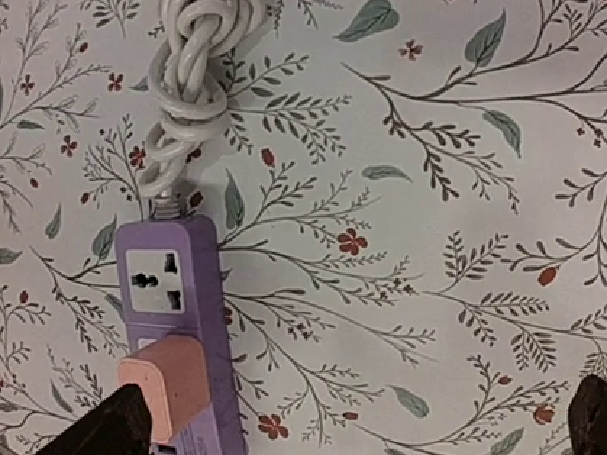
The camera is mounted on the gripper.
Query: Treated as a south-up map, would the pink plug located at (167, 370) lie to the south of the purple power strip located at (204, 454)?
Result: Yes.
Query: Poking the purple power strip located at (204, 454) so it moves away from the image's vertical centre line: left or right side?
Result: Right.
Query: If the camera image were accidentally flipped horizontally once, which side of the gripper would the pink plug located at (167, 370) be on, left or right?
Result: Right.
Query: To slide the pink plug located at (167, 370) toward the centre of the photo, which side of it should you push on, left or right?
Result: Left.
